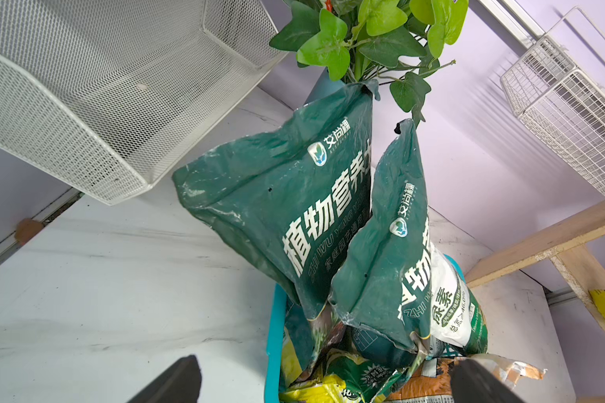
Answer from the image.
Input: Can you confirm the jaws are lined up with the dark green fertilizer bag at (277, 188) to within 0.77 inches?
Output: No
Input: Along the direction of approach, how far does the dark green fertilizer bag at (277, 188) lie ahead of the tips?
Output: About 0.099 meters.
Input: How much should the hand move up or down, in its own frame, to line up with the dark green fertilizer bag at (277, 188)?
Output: Up by 0.030 meters.
